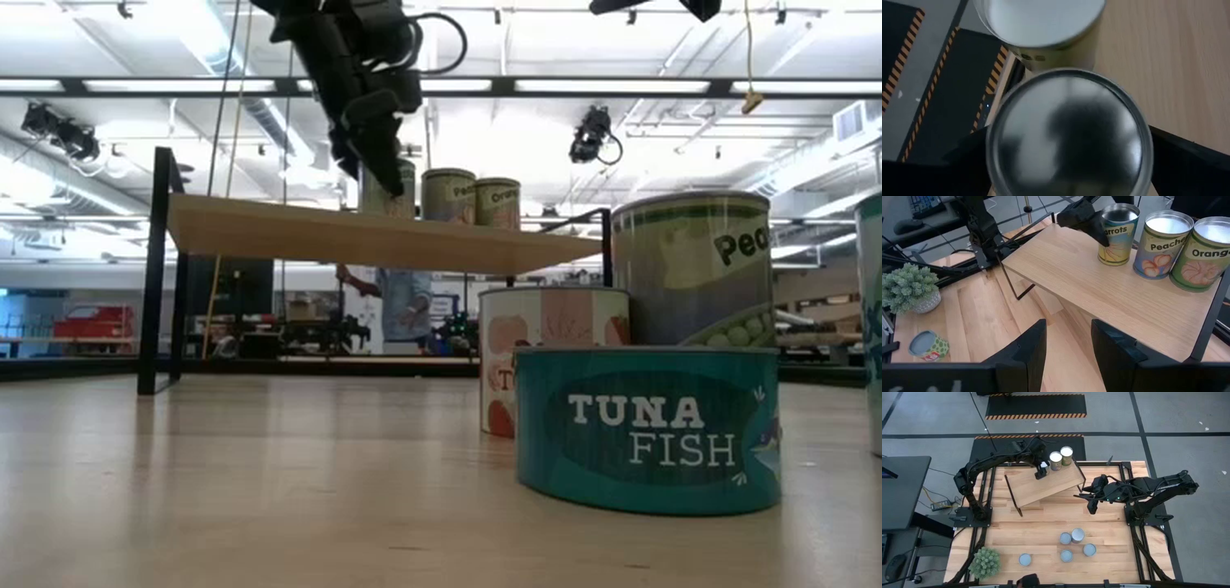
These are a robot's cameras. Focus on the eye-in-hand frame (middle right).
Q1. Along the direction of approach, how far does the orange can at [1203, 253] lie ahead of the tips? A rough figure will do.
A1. Estimated 16 centimeters.

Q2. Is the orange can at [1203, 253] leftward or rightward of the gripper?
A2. It's right for the orange can at [1203, 253].

